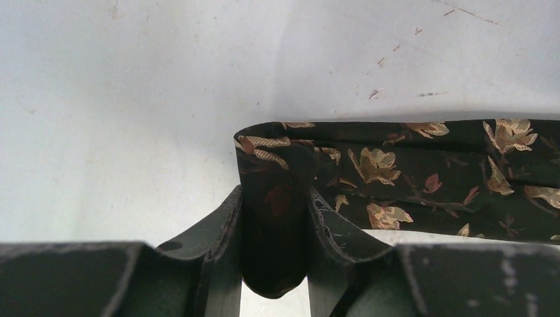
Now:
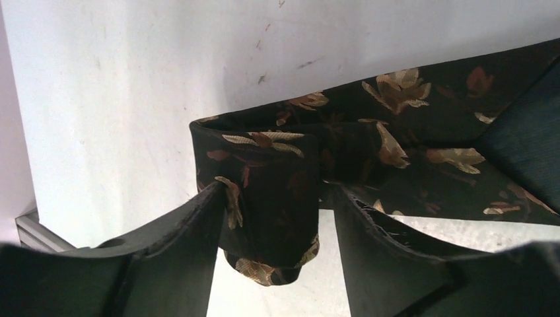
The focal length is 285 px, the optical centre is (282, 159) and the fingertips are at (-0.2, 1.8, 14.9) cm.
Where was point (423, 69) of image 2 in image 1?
[533, 122]
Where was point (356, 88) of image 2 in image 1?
[475, 126]
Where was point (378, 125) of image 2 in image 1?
[489, 159]
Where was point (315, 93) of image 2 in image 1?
[437, 123]
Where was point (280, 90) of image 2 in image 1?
[393, 112]
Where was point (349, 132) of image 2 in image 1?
[463, 161]
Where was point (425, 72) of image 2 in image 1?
[535, 124]
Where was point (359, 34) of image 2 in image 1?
[483, 83]
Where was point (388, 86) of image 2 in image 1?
[504, 129]
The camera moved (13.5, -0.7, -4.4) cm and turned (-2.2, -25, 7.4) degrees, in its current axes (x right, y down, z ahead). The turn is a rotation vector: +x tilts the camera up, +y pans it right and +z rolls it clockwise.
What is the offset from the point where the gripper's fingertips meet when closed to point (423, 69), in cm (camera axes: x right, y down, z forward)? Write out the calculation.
Same point in image 1: (533, 122)
Lens distortion: small
With the camera's turn undone = (533, 122) rotated by (2.2, 25, -7.4) degrees = (922, 0)
Parallax in x = 922 - 423 = 499 px
Pixels from centre = 922 - 282 = 640 px
Depth = (focal length * move right - pixels from centre * move ahead) / parallax = (285 * 13.5 - 640 * (-4.4)) / 499 = (3847.5 - (-2816)) / 499 = 6663.5 / 499 = 13.4 cm
Right of the camera = (x - centre x) * depth / focal length = (423 - 282) * 13.4 / 285 = 6.6 cm
Down from the camera = (y - centre y) * depth / focal length = (69 - 159) * 13.4 / 285 = -4.2 cm
From the fingertips = (right, down, depth) - fingertips = (6.6, -4.2, 13.4) - (-0.2, 1.8, 14.9) = (6.8, -6.0, -1.5) cm
Would closing now pinch that exact spot? no
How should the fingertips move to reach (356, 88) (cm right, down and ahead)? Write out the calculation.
Same point in image 1: (475, 126)
Lens distortion: small
With the camera's turn undone = (475, 126) rotated by (2.2, 25, -7.4) degrees = (749, 40)
Parallax in x = 749 - 356 = 393 px
Pixels from centre = 749 - 282 = 467 px
Depth = (focal length * move right - pixels from centre * move ahead) / parallax = (285 * 13.5 - 467 * (-4.4)) / 393 = (3847.5 - (-2054.8)) / 393 = 5902.3 / 393 = 15.0 cm
Right of the camera = (x - centre x) * depth / focal length = (356 - 282) * 15.0 / 285 = 3.9 cm
Down from the camera = (y - centre y) * depth / focal length = (88 - 159) * 15.0 / 285 = -3.7 cm
From the fingertips = (right, down, depth) - fingertips = (3.9, -3.7, 15.0) - (-0.2, 1.8, 14.9) = (4.1, -5.5, 0.1) cm
Would closing now pinch that exact spot? no
